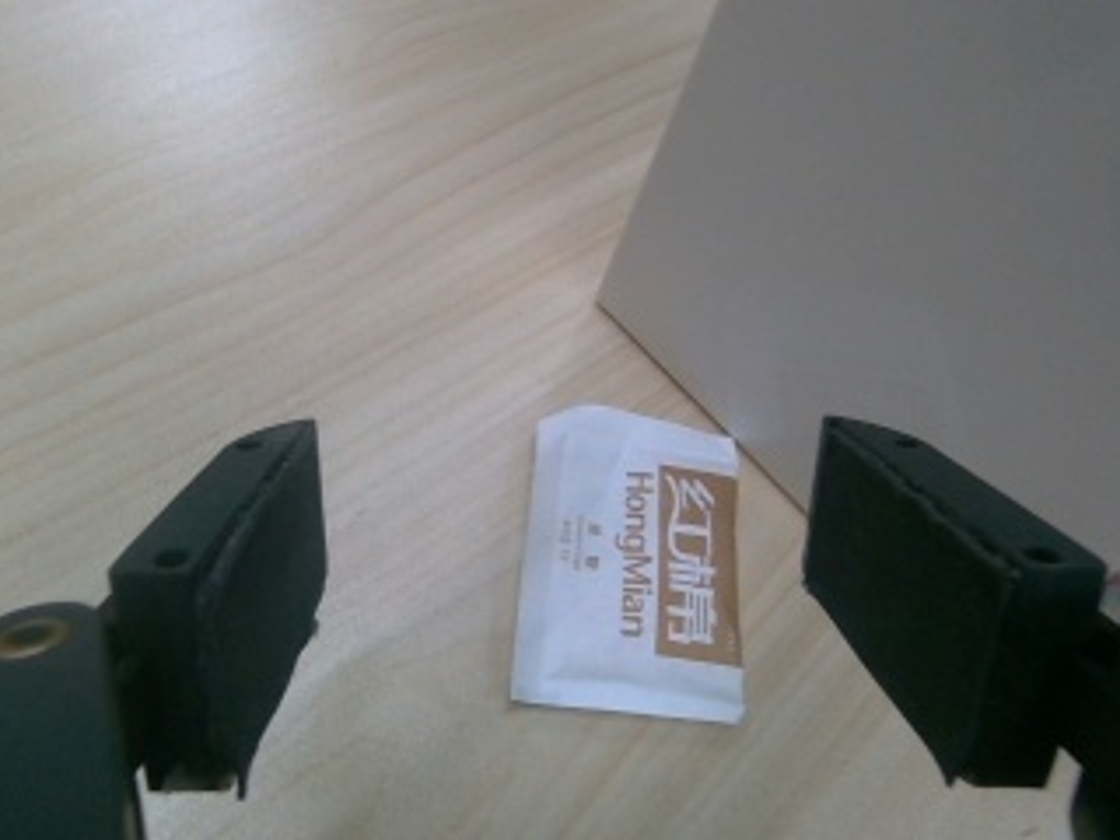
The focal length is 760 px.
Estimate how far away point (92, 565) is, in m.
0.152
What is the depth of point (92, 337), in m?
0.176
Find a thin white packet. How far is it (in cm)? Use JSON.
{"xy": [631, 596], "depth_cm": 16.5}
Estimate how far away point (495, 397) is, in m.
0.185
